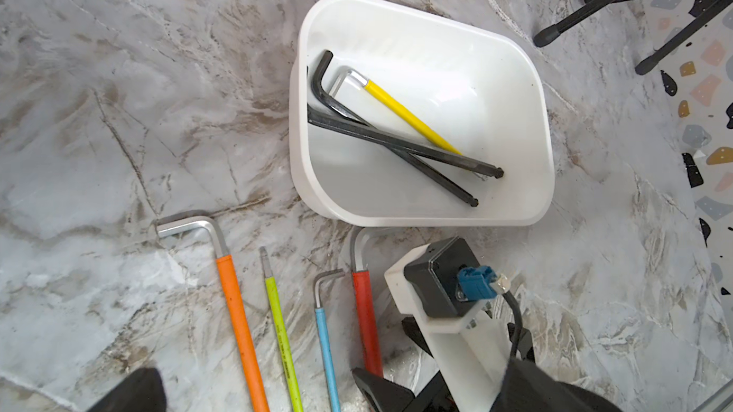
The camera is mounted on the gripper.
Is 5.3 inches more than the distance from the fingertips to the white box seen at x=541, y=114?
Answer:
no
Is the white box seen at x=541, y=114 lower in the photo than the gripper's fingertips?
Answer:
no
